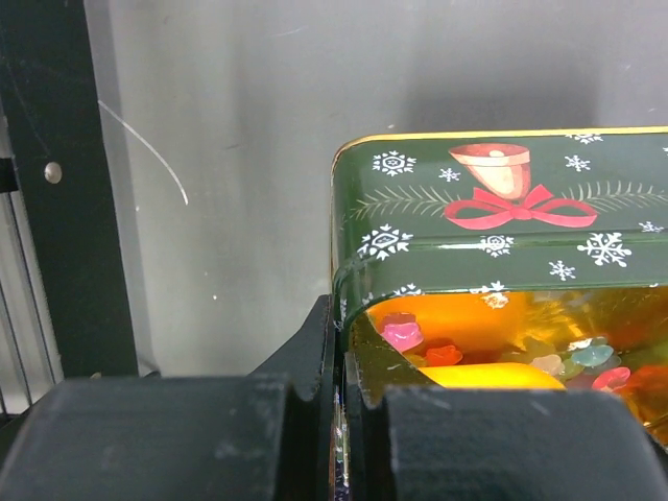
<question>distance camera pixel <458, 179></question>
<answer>Approximately 11 centimeters.</answer>
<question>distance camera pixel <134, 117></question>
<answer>Approximately 21 centimeters.</answer>
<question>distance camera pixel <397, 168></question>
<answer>Approximately 11 centimeters.</answer>
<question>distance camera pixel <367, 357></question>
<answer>Approximately 9 centimeters.</answer>
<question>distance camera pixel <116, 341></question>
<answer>Approximately 20 centimeters.</answer>
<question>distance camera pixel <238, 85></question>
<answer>Approximately 20 centimeters.</answer>
